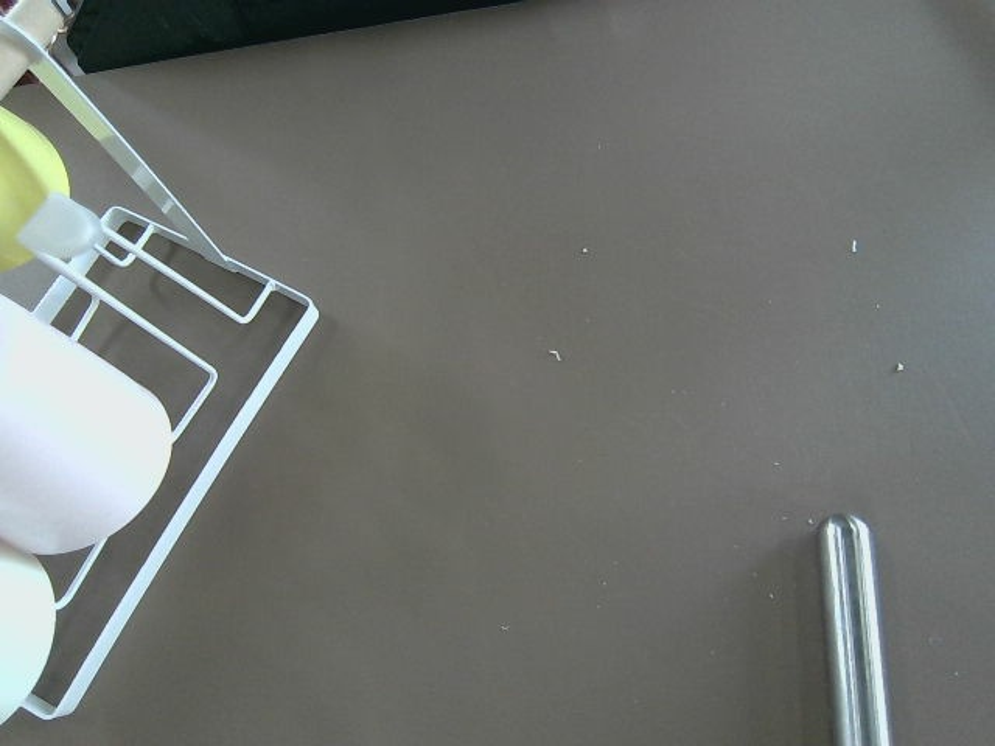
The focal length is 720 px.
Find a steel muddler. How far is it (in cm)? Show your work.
Position in the image: (854, 622)
Edge pixels: (826, 634), (880, 629)
Size in pixels = √((880 − 826)² + (634 − 629)²) = 54 px
Physical size ≈ 2.4 cm
Depth = focal length × physical size ÷ size in pixels = 720 × 2.4 ÷ 54 = 32.0 cm
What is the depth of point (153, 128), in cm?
42.8
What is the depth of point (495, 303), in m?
0.389
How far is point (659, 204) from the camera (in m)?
0.405
